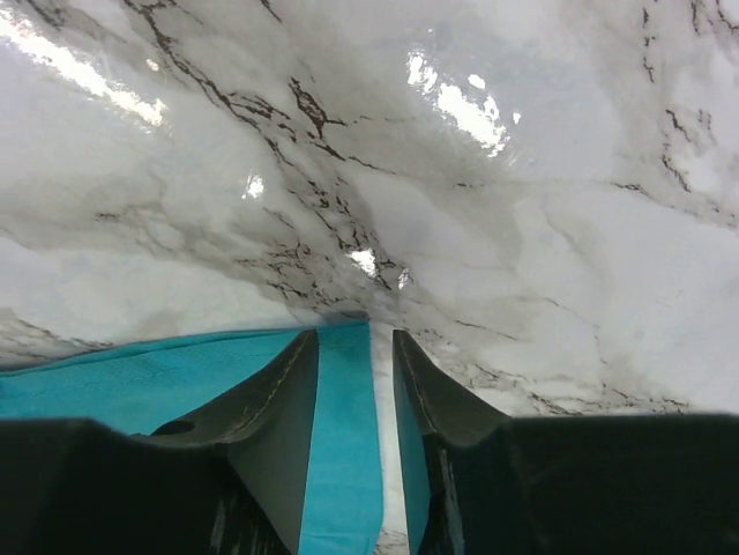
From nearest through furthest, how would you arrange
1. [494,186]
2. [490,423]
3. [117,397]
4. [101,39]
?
[490,423] < [101,39] < [494,186] < [117,397]

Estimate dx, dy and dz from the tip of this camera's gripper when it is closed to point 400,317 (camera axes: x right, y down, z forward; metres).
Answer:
(0.016, -0.006, 0.012)

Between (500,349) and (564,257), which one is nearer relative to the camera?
(564,257)

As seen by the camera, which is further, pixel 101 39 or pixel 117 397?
pixel 117 397

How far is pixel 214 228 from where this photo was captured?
137mm

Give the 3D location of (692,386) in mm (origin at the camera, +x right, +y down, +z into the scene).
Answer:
(138, 46, 194)

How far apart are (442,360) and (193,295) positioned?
0.307ft

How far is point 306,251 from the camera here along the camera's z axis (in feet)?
0.472

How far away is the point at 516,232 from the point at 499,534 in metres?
0.120

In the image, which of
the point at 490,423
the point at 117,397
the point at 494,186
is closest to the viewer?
the point at 490,423

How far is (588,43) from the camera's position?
0.114 m

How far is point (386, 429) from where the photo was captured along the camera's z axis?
19.6cm

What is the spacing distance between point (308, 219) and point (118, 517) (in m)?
0.106

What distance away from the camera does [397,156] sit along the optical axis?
0.128 meters

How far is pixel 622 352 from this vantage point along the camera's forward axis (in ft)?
0.587

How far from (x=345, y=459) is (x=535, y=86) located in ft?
0.546

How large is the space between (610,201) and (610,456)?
5.04 inches

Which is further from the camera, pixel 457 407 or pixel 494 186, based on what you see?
pixel 494 186

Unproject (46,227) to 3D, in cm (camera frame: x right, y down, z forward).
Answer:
(-9.7, -1.6, 13.3)

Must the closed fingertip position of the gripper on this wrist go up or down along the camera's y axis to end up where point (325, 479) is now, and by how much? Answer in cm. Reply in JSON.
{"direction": "down", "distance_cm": 7.4}

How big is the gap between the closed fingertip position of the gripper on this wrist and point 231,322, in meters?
0.044

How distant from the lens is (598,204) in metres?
0.141

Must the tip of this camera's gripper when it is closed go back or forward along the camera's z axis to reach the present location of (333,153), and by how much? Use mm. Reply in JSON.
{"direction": "back", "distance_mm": 23}

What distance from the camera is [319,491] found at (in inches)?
8.61

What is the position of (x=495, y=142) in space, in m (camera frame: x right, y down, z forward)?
(0.035, -0.039, 0.128)

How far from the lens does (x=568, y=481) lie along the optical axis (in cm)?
3.1

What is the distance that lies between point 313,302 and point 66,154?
0.083m
